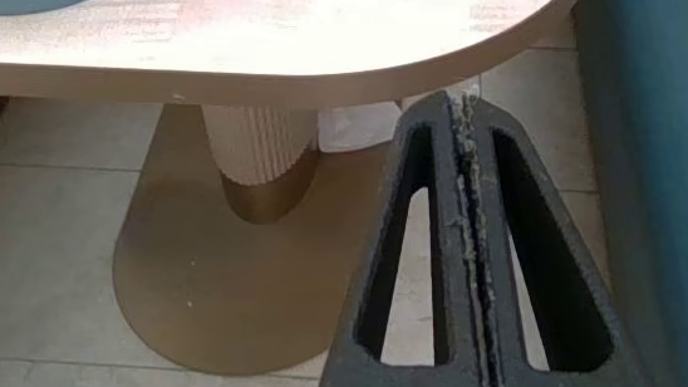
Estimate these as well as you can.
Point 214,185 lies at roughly 1.3 metres from the camera.
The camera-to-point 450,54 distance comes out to 0.3 metres.
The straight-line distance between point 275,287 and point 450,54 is 0.8 metres.
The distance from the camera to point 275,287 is 1.1 metres.
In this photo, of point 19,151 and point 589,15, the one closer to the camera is point 589,15.
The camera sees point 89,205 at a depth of 1.3 metres.
